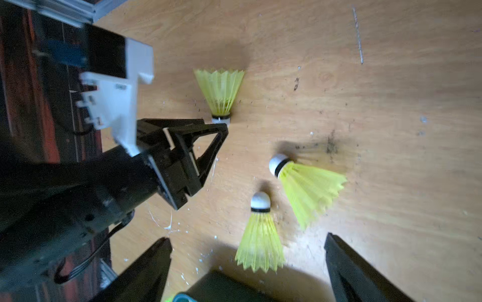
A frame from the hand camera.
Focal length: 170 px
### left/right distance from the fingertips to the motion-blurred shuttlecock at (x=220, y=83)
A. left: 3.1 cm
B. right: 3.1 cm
A

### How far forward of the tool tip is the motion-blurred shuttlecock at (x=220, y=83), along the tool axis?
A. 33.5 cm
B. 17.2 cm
B

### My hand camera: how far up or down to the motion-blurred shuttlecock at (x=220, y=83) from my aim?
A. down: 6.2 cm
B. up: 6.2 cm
B

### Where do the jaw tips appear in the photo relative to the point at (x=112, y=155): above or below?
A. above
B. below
B

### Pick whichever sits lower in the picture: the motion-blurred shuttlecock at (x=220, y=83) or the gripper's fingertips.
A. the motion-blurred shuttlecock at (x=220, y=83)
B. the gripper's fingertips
B

